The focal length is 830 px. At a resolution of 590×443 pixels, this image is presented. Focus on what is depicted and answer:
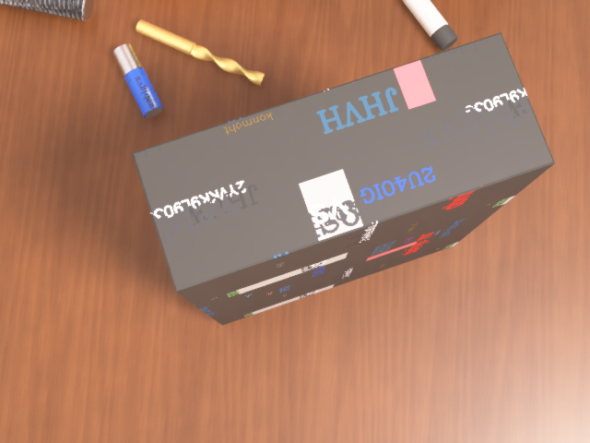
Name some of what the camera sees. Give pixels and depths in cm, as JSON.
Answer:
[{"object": "box", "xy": [342, 180], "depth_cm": 32.8}, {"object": "battery", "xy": [137, 80], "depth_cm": 54.7}]

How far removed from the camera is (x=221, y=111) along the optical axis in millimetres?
558

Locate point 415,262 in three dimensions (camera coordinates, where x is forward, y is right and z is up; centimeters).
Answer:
(53.9, 7.8, -2.7)

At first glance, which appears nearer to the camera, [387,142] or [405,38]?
[387,142]

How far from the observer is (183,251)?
32.3 cm

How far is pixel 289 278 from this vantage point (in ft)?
1.33

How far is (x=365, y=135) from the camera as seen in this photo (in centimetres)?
33.1

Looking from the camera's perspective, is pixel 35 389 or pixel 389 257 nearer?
pixel 389 257

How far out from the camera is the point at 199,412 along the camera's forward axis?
1.712ft

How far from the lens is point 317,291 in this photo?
1.717 ft

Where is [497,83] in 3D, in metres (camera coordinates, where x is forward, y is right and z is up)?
(0.335, 0.082, 0.056)

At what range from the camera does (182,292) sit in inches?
12.91

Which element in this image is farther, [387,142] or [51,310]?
[51,310]

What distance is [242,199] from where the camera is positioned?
1.071 feet

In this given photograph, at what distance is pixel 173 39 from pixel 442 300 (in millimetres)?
249

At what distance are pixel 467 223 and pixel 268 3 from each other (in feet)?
0.76

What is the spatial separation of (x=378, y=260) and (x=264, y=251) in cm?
15.7

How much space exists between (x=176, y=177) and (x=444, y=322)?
263 mm
